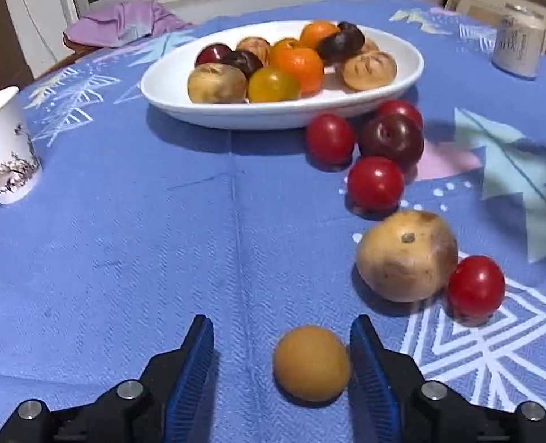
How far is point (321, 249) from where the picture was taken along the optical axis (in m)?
0.17

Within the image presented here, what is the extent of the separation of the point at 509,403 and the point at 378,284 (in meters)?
0.08

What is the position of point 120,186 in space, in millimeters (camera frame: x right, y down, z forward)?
(-108, -26, 229)

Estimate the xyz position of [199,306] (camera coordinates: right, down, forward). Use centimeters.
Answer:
(-3.4, 3.9, 15.5)

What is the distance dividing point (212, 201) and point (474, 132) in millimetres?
208

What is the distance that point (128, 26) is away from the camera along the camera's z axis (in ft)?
2.97

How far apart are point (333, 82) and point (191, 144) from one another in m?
0.14

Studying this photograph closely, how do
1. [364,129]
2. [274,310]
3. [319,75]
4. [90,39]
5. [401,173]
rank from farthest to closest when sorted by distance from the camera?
1. [90,39]
2. [319,75]
3. [364,129]
4. [401,173]
5. [274,310]

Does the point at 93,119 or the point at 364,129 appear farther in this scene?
the point at 93,119

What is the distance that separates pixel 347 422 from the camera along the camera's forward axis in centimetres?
11.1

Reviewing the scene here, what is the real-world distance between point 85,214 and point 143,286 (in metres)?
0.09

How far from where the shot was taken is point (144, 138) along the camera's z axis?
0.27 meters

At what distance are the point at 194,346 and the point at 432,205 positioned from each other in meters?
0.15

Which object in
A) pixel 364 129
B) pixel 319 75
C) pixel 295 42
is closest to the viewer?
pixel 364 129

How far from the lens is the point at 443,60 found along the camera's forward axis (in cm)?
35.9

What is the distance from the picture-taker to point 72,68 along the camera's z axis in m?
0.49

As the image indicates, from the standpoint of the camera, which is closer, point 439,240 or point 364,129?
point 439,240

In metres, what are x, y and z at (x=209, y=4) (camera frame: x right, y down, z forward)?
(-0.254, -0.872, 1.179)

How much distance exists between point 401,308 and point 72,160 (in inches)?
11.09

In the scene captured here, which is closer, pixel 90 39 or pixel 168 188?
pixel 168 188

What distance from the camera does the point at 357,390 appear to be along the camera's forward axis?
0.395 feet

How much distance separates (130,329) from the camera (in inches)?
5.84

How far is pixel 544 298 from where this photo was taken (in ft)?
0.44
